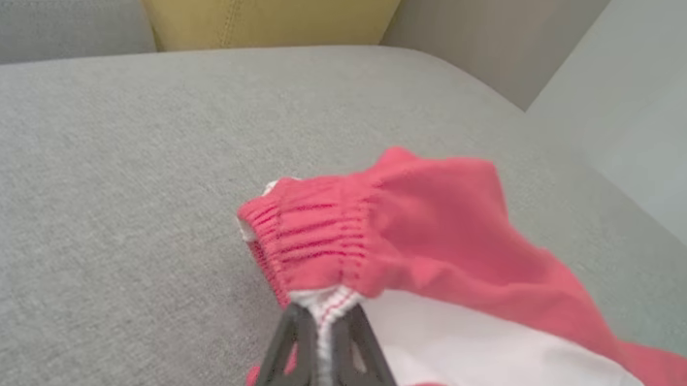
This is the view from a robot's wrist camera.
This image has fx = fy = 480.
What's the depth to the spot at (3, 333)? 5.4 inches.
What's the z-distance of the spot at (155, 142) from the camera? 9.4 inches.
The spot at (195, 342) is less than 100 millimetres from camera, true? No.
